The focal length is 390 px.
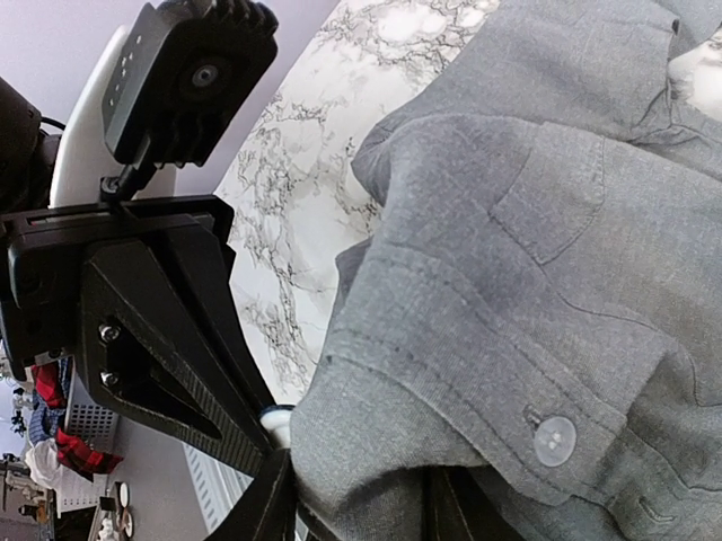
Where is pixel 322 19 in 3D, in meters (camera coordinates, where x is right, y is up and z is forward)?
(-0.043, 0.356, 0.481)

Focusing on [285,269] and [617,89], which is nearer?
[617,89]

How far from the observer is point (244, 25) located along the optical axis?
0.265 ft

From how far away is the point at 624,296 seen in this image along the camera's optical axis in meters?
0.106

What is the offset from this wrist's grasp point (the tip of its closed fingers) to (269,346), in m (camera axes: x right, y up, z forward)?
(-0.069, -0.013, 0.216)

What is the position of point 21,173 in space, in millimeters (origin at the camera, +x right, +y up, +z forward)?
(-148, 42, 127)

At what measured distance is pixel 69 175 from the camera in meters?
0.103

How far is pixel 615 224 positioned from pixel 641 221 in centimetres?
1.0

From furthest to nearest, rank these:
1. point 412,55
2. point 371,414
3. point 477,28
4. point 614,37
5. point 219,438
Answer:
point 412,55 → point 477,28 → point 614,37 → point 219,438 → point 371,414

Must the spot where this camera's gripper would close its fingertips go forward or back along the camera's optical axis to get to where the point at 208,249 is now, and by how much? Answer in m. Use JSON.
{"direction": "forward", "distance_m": 0.033}

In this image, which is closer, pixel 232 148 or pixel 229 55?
pixel 229 55

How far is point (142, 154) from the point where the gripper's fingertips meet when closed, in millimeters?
102

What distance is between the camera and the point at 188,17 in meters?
0.070

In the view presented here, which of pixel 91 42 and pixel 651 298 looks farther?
pixel 91 42

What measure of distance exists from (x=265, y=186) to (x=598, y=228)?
0.352 meters

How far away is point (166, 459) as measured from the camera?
0.402 m

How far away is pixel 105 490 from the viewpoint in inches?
21.97

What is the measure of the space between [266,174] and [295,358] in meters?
0.229

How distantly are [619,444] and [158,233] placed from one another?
15.7cm

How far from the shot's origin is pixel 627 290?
0.107 metres

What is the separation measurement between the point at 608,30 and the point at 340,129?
9.71 inches

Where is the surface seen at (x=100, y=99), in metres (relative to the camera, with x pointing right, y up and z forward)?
(-0.075, 0.050, 0.093)

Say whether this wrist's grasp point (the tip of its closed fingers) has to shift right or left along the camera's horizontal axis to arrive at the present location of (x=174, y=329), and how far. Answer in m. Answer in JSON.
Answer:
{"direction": "left", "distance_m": 0.050}

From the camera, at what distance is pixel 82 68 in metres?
0.405

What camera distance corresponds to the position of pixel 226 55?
86 mm

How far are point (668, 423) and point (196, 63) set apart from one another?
0.162 m

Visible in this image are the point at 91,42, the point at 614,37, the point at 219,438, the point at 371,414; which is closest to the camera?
the point at 371,414
